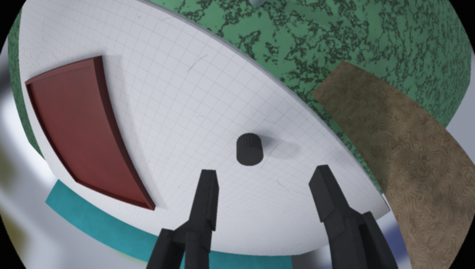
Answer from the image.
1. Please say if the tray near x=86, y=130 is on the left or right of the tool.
I'd say left.
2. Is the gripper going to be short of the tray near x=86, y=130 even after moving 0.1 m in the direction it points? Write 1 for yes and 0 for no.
0
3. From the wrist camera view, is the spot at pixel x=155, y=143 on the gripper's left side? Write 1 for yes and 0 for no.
1
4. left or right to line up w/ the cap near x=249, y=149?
The cap near x=249, y=149? left.
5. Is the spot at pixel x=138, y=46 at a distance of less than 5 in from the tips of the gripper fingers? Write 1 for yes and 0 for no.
0
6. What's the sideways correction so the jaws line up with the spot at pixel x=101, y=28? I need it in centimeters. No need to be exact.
My estimate is 16 cm left.
